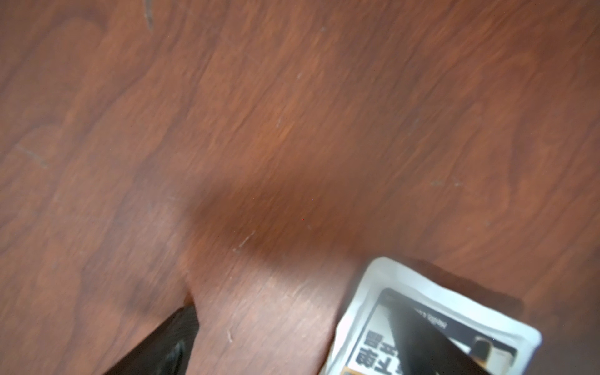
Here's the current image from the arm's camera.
How far away from the viewer does pixel (483, 159) sit? Roughly is fine. Say it as you would aloud.
Answer: Nine centimetres.
How far away from the viewer does pixel (534, 345) sit? Roughly is fine. Say it as you would aloud.
Answer: Eleven centimetres.
How far away from the viewer does pixel (148, 204) sit? Roughly is fine. Say it as you would aloud.
Answer: Eight centimetres.
